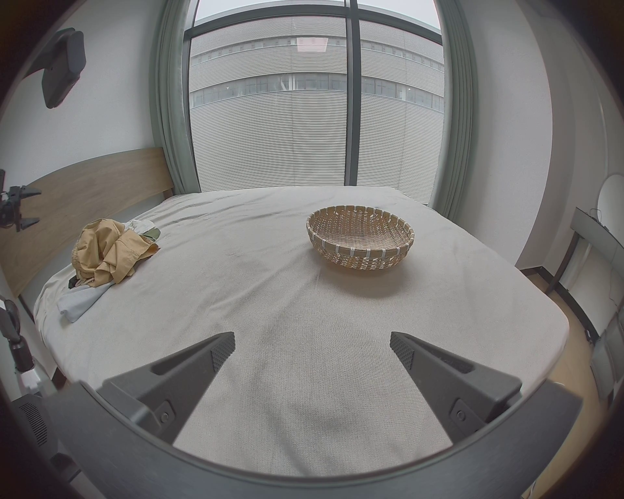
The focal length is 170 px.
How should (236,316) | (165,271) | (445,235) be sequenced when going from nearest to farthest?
(236,316)
(165,271)
(445,235)

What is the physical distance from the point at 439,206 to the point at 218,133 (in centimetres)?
210.9

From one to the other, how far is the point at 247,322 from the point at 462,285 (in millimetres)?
480

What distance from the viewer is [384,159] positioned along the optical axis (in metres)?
1.255

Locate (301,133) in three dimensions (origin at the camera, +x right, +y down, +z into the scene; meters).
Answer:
(-0.080, -0.975, 1.232)

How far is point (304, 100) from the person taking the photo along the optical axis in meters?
1.093

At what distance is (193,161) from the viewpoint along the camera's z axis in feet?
3.896

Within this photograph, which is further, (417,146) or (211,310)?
(417,146)

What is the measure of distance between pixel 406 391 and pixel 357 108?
154.5cm

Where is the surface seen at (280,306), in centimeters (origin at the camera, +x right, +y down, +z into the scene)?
(-5.5, 10.2, 29.3)

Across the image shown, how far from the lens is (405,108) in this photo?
3.335 feet

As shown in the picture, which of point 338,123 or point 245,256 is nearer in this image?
point 245,256

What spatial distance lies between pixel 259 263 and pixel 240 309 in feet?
0.475

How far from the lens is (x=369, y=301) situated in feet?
0.980

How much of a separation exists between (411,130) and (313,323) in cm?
165.0

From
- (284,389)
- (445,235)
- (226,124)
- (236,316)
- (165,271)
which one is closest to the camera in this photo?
(284,389)

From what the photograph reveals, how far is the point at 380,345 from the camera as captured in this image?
0.222 metres

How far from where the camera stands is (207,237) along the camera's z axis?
54.3cm

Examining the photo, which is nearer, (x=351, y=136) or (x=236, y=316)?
(x=236, y=316)

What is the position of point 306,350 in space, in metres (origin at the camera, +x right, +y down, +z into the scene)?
(-0.007, 0.145, 0.221)

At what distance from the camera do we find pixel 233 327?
0.253 metres

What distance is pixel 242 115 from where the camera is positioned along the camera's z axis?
112.5 cm

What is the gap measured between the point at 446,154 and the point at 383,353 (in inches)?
64.87
